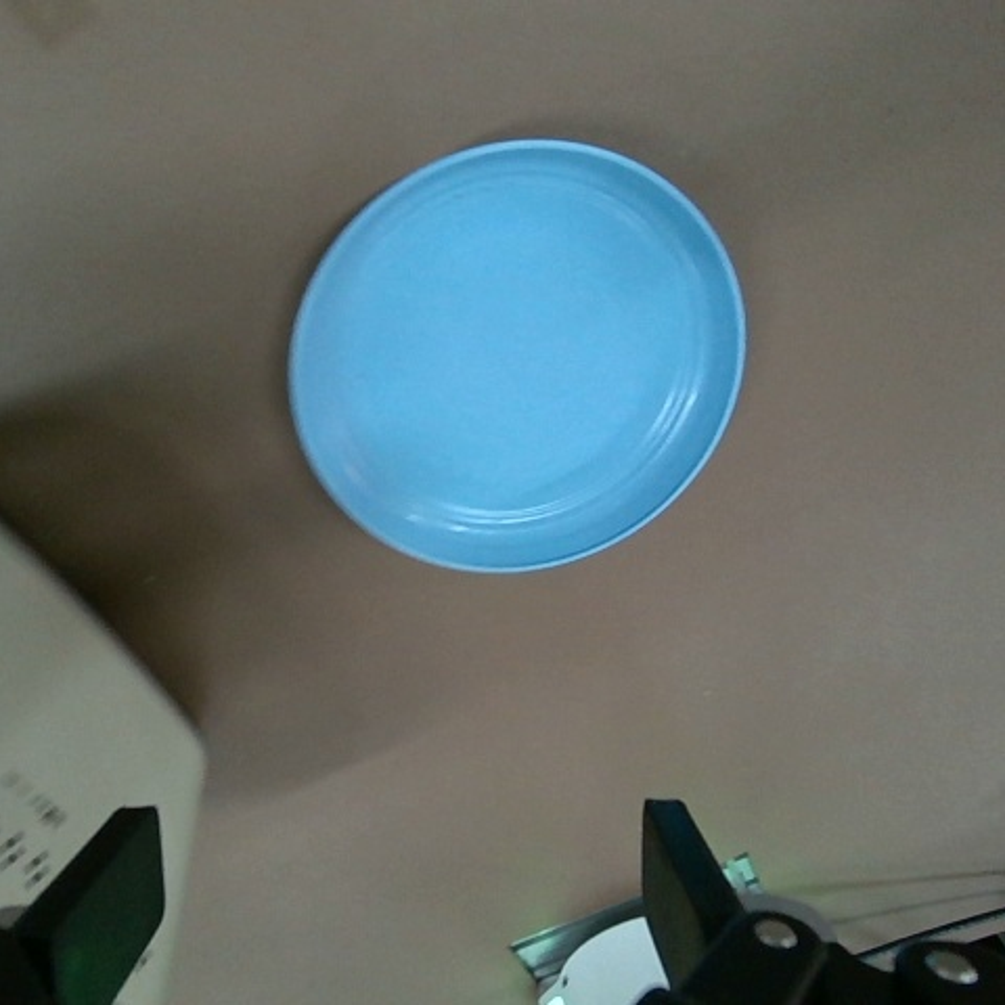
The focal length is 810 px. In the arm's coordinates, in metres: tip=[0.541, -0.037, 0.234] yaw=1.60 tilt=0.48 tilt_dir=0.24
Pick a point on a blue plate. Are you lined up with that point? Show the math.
Blue plate: pixel (520, 346)
Where the gripper would land: (374, 375)
Gap right in the picture ≈ 0.066 m
Gap up in the picture ≈ 0.009 m
Picture right, in the arm's axes = (cos(yaw), sin(yaw)) = (cos(1.60), sin(1.60)) = (-0.029, 1.000)
Picture up, in the arm's axes = (-sin(yaw), cos(yaw)) = (-1.000, -0.029)
Move = gap right * picture right + gap up * picture up = 0.066 * (-0.029, 1.000) + 0.009 * (-1.000, -0.029) = (-0.011, 0.066) m
Goal = tip + move = (0.541, -0.037) + (-0.011, 0.066) = (0.530, 0.029) m
Distance to move = sqrt((-0.011)^2 + 0.066^2) = 0.067 m
Lined up (within 0.02 m)? 0.067 >= 0.02, so no
